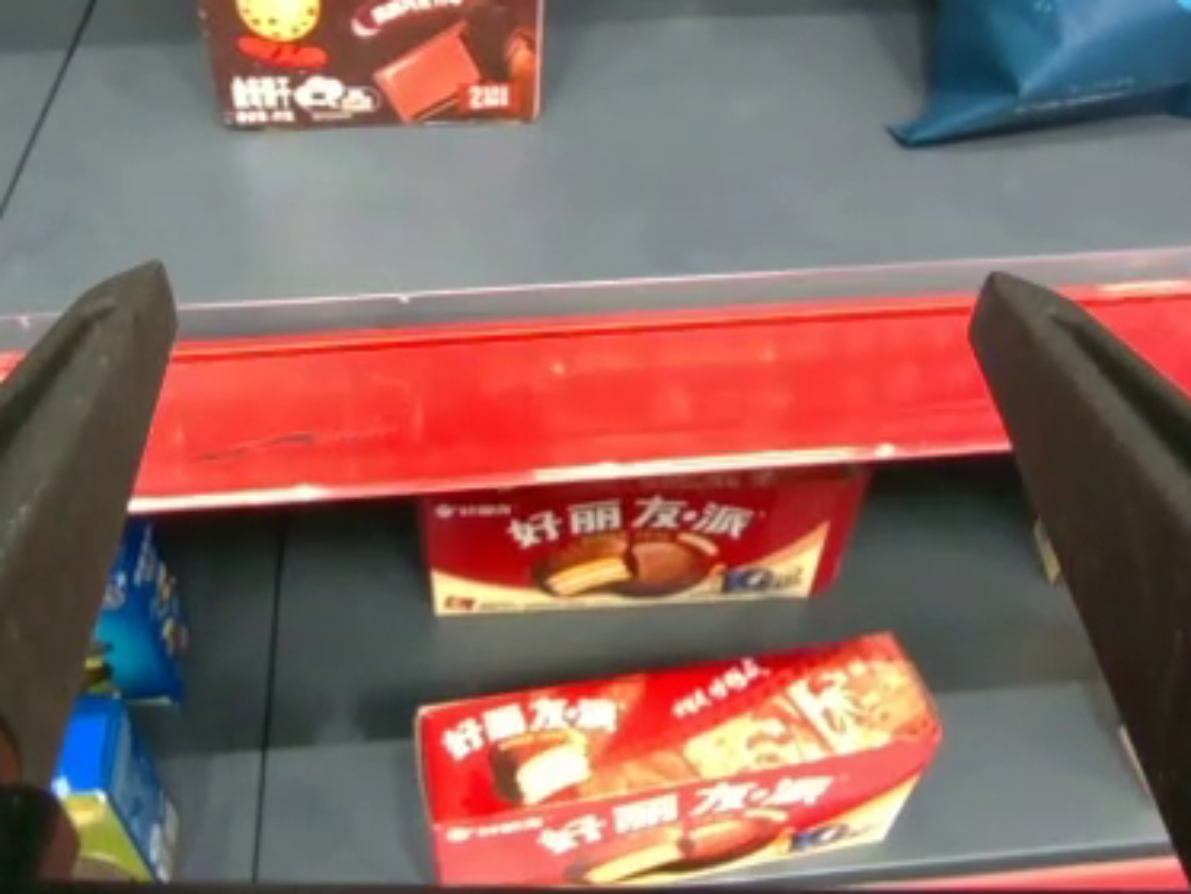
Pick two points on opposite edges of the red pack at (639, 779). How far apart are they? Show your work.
True size ≈ 24.1 cm
Edges: (430, 813), (941, 732)
Size in pixels = √((941 - 430)² + (813 - 732)²) = 517 px
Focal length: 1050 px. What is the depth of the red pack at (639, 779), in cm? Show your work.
Distance from the camera = focal length · true size / size in pixels = 1050 · 24.1 / 517 = 48.9 cm
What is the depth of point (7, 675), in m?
0.081
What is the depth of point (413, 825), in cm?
57.1
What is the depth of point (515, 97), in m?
0.297
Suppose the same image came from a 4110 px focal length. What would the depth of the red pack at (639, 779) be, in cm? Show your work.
Distance from the camera = focal length · true size / size in pixels = 4110 · 24.1 / 517 = 191.6 cm
